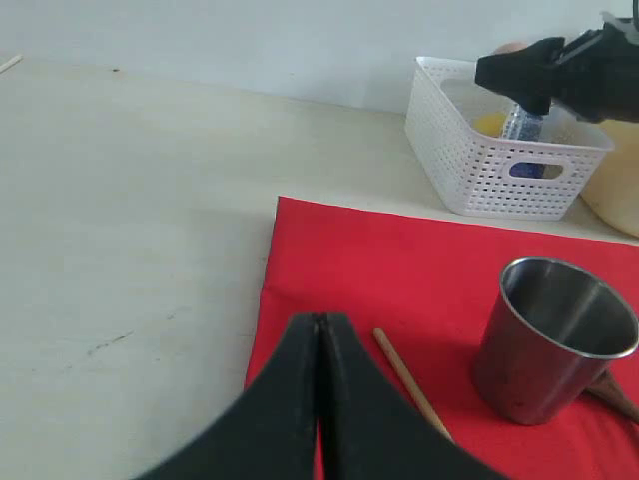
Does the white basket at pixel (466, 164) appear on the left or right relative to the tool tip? right
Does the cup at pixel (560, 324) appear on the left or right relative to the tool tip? right
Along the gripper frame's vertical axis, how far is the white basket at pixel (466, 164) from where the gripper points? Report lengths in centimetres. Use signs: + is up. -4.3
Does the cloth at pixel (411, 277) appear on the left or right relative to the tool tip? right
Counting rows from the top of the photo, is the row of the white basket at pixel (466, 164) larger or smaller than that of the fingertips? smaller
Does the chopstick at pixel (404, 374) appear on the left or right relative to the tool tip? right
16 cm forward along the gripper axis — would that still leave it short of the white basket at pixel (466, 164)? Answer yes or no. yes
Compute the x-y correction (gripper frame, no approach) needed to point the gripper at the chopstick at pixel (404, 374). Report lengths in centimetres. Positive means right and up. (5.4, -13.2)
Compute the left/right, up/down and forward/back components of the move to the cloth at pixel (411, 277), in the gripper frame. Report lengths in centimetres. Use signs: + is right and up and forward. (7.3, -10.8, 24.6)
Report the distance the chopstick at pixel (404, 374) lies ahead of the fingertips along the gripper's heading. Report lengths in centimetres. 15.9
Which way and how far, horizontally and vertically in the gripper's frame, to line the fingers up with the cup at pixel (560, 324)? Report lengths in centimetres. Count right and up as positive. (15.5, -10.4)
